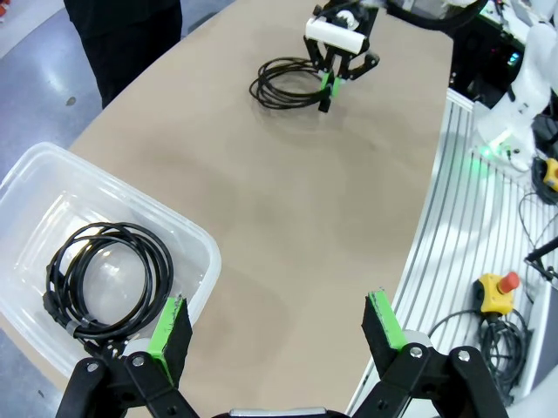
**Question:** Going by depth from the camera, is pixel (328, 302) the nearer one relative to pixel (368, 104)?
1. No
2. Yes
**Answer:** 2.

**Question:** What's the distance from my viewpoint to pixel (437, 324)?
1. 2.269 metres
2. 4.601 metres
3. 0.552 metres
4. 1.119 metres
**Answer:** 3.

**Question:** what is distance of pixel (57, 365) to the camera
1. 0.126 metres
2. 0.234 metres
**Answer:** 2.

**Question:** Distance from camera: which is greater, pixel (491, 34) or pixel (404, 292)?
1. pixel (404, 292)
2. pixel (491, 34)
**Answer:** 2.

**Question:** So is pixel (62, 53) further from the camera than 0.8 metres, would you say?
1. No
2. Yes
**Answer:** 2.

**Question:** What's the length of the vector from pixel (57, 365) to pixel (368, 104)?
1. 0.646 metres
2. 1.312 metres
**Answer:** 1.

